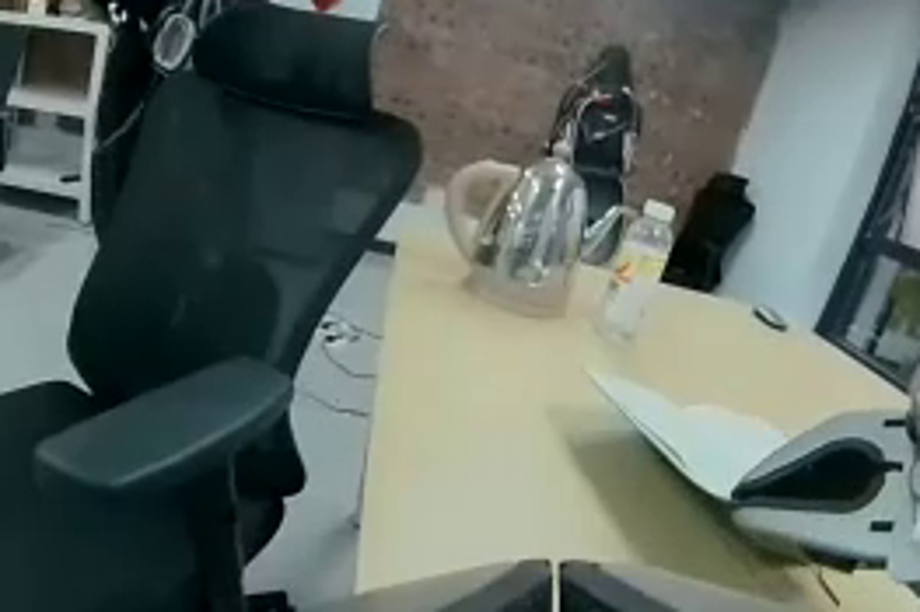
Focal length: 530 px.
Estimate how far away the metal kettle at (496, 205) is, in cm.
73.9
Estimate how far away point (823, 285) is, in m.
2.947
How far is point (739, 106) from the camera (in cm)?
351.0
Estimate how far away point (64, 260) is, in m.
1.871
